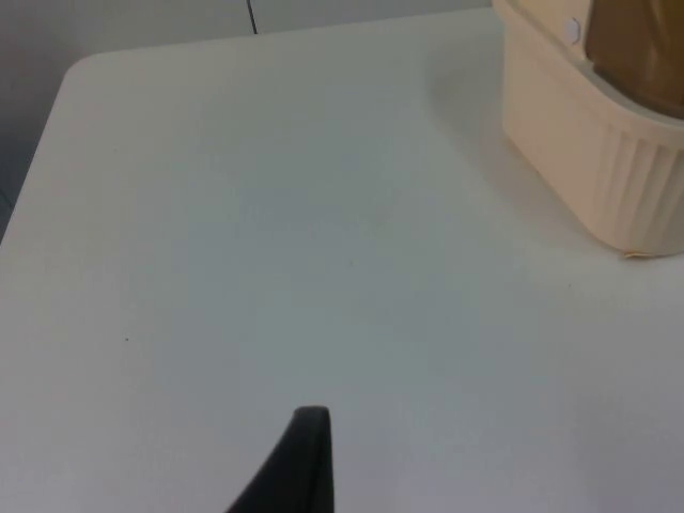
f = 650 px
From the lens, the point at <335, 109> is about 64 cm away.
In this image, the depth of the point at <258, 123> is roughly 64 cm.
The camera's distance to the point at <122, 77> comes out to 71 cm.
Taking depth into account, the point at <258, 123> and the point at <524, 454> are 40 cm apart.
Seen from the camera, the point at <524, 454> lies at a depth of 39 cm.
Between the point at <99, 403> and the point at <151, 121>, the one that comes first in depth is the point at <99, 403>.
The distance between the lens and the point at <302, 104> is 65 cm.
